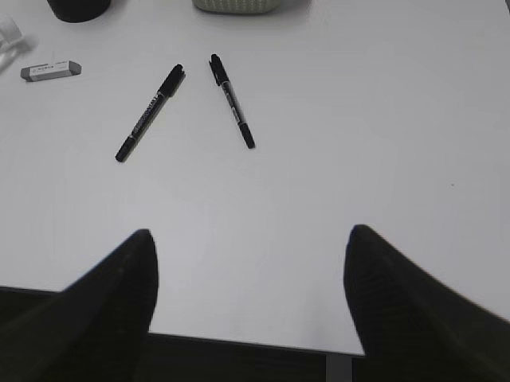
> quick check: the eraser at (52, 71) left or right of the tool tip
left
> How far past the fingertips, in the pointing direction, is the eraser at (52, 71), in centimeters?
36.2
